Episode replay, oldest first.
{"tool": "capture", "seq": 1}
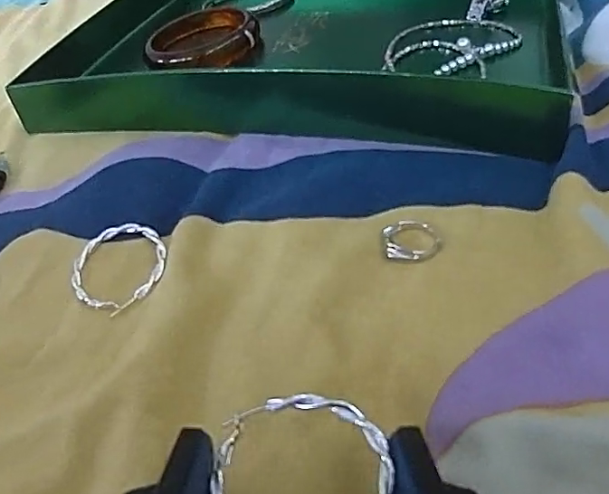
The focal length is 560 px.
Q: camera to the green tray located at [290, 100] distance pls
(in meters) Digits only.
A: 0.238
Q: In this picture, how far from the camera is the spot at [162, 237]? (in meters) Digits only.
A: 0.216
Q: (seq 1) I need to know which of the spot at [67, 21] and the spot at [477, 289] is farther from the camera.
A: spot at [67, 21]
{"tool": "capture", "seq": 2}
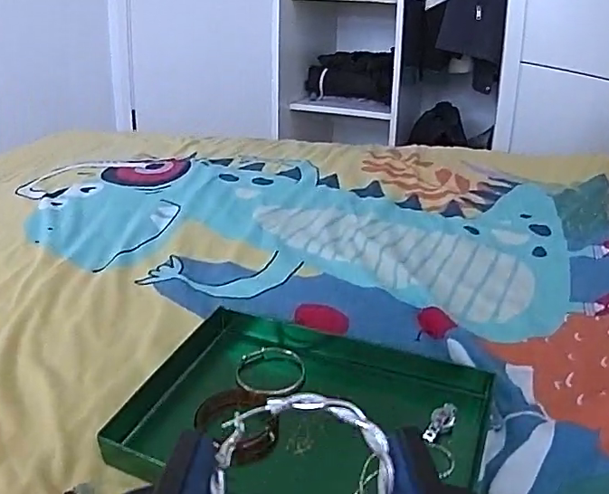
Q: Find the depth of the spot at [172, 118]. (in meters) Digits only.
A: 2.629
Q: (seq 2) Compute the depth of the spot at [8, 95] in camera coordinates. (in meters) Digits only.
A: 2.064
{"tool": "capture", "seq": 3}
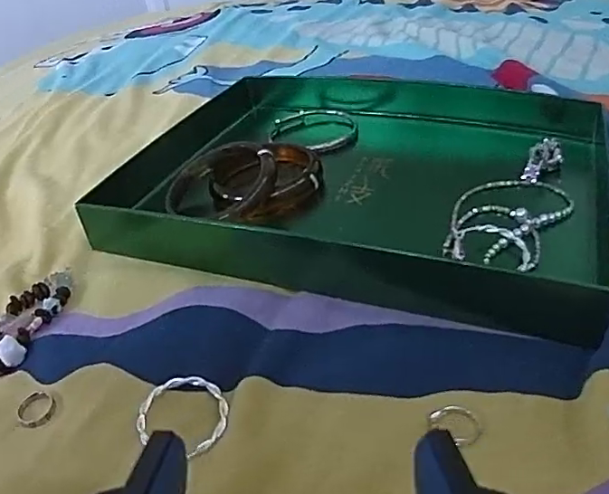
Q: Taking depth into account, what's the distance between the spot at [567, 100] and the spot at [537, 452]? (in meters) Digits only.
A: 0.282
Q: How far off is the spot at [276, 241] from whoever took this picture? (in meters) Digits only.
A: 0.266
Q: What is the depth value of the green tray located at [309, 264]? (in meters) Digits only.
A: 0.266
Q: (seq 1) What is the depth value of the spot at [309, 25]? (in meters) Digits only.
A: 0.338
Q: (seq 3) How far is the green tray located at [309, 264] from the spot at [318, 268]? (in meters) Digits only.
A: 0.005
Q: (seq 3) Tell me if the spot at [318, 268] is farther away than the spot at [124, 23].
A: no
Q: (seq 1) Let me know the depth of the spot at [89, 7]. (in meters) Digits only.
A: 0.480
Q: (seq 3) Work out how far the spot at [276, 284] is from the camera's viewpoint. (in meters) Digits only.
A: 0.283
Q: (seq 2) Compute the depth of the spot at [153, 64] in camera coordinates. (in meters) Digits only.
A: 2.548
